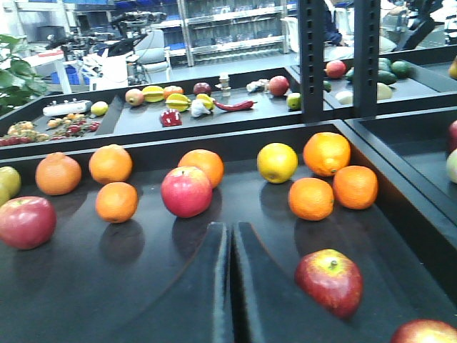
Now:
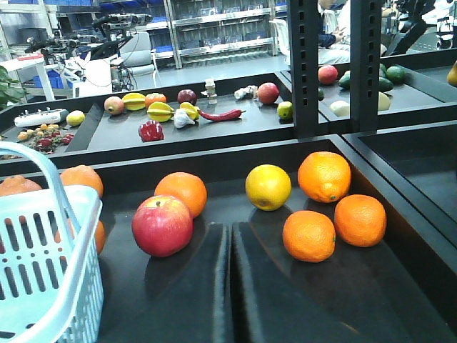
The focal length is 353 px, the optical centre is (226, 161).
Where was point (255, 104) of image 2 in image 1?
[266, 96]
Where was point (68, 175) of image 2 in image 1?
[102, 152]
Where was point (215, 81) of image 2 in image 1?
[229, 75]
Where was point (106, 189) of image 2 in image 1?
[134, 165]
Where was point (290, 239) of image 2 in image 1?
[294, 200]
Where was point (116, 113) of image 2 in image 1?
[136, 105]
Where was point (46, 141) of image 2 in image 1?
[75, 127]
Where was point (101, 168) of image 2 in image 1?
[129, 148]
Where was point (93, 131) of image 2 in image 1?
[116, 120]
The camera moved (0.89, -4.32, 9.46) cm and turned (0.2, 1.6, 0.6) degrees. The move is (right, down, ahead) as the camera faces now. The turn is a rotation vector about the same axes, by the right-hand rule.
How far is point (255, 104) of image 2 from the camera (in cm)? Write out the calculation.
Same point in image 1: (266, 96)
Lens distortion: small
Without the rotation = (266, 96) rotated by (-0.2, -1.6, -0.6) degrees = (255, 97)
Shift in y = 97 - 104 = -7 px, too small to triangulate
Depth by eye ≈ 134.5 cm
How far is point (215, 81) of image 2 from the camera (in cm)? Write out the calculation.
Same point in image 1: (229, 75)
Lens distortion: small
Without the rotation = (229, 75) rotated by (-0.2, -1.6, -0.6) degrees = (218, 76)
Shift in y = 76 - 81 = -5 px, too small to triangulate
Depth by eye ≈ 149.6 cm
